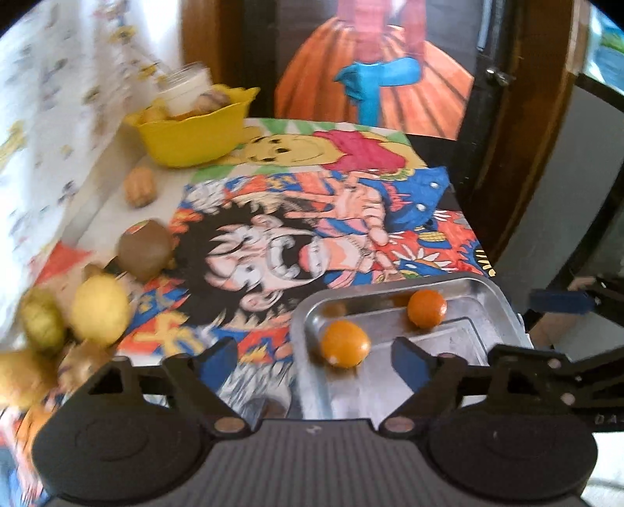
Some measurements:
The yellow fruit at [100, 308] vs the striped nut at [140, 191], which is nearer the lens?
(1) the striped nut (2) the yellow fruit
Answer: (2)
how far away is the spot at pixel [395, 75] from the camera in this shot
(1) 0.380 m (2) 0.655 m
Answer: (2)
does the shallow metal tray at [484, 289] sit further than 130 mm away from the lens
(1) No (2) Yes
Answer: (2)
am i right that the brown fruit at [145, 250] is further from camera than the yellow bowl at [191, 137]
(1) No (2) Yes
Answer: (1)
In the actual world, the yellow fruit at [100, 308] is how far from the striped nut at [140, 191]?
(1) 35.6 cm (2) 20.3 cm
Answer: (2)
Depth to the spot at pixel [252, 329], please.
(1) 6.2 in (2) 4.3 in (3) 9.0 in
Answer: (3)
